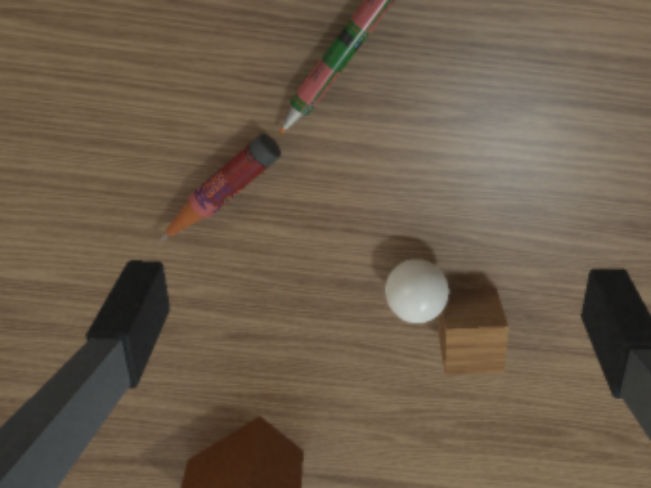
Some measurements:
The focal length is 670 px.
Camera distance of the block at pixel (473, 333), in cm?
42.4 cm.
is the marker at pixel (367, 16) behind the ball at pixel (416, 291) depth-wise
No.
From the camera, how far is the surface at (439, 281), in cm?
41.5 cm.
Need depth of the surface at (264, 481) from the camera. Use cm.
49.3 cm.
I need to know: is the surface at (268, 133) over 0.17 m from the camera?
Yes.
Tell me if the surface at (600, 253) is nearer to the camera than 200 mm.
No.
